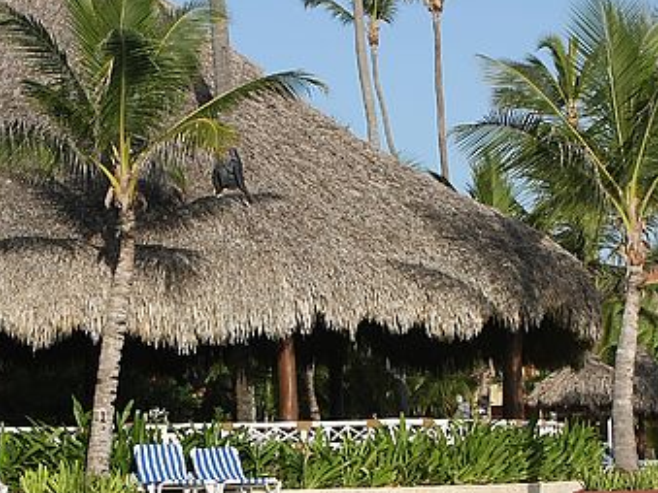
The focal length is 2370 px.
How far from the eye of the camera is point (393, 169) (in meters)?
30.8

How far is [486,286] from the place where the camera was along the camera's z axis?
2785 cm

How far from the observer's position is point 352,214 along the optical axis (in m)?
28.7

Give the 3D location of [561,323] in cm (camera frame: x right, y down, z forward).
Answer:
(284, 94, 2928)

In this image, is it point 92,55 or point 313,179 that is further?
point 313,179

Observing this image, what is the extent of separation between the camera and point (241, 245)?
26.8 m

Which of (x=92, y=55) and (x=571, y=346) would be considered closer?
(x=92, y=55)

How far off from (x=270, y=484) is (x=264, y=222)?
4.30 metres

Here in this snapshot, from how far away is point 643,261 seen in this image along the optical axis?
95.4 ft

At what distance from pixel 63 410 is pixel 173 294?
9522mm

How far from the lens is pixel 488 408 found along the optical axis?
47.6 metres

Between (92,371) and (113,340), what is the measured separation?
31.4 feet

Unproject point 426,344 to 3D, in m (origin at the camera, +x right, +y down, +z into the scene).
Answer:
(1.33, 1.34, 32.67)

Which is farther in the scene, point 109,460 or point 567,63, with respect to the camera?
point 567,63

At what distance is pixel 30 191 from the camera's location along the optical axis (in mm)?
27765

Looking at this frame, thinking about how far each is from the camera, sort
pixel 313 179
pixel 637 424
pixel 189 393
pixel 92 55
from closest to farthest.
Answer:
pixel 92 55 → pixel 313 179 → pixel 189 393 → pixel 637 424

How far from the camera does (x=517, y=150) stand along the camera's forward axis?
29.1 m

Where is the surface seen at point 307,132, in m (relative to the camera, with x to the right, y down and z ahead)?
(-0.28, -1.48, 31.05)

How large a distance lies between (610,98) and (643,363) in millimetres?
19962

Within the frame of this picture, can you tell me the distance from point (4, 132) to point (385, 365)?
13.8 meters

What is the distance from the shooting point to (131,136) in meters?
25.3

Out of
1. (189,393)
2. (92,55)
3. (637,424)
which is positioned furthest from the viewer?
(637,424)

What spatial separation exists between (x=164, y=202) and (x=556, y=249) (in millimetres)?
5478
